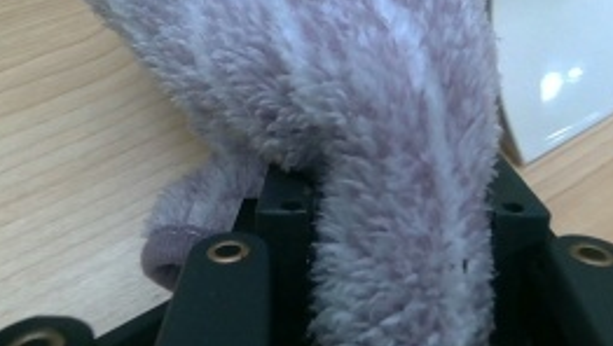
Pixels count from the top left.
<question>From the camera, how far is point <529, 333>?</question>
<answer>7.7 centimetres</answer>
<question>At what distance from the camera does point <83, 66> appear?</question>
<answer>16.0 centimetres</answer>
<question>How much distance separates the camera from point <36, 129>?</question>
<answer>15.0 centimetres</answer>
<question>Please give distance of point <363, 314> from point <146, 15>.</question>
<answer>5.8 centimetres</answer>
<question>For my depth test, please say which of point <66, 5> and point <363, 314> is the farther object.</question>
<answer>Point <66, 5></answer>
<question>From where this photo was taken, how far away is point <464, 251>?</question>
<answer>7.4 centimetres</answer>
